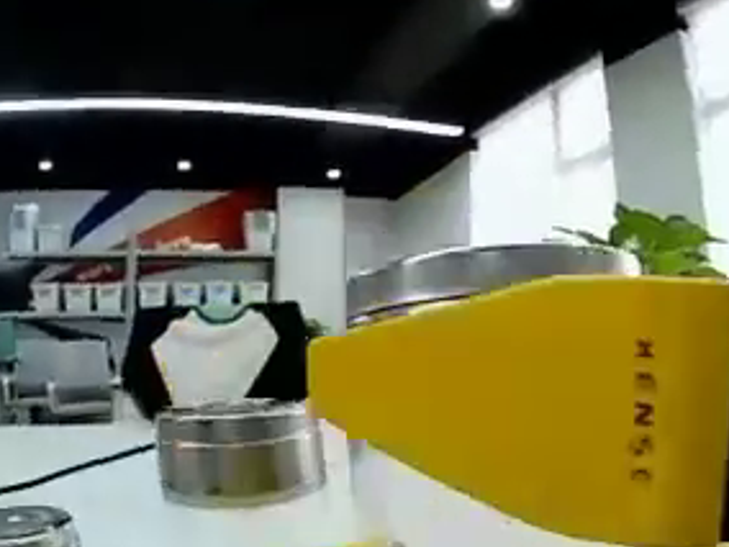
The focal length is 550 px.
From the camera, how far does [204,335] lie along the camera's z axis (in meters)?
1.26

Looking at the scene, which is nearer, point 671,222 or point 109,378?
point 671,222

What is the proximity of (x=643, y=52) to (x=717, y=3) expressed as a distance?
0.57 m

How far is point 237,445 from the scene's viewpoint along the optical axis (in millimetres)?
137

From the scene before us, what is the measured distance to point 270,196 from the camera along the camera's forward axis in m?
5.68

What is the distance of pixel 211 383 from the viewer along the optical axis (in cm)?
119.0

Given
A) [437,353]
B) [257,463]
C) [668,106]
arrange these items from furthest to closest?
[668,106] → [257,463] → [437,353]

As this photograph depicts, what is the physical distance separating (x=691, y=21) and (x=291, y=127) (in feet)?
11.81

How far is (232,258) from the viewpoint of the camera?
515.0 centimetres

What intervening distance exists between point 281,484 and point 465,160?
4.74 m

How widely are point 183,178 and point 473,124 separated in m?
2.95

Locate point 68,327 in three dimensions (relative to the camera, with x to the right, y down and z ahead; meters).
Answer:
(-2.910, 0.435, 4.615)

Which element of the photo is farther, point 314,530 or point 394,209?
point 394,209

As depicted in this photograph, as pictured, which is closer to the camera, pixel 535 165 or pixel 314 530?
pixel 314 530

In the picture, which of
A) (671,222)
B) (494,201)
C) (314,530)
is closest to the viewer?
(314,530)

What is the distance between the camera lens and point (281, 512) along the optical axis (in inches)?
16.78

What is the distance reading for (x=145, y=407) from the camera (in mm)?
1152

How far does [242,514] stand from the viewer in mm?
424

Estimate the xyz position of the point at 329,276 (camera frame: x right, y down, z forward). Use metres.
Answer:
(-0.352, 0.023, 5.439)

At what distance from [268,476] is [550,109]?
3900 millimetres

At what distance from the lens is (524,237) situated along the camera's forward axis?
151.19 inches

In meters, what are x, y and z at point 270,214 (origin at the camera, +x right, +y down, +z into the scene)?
(-0.953, -0.583, 5.336)

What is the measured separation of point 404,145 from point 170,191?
2450 mm
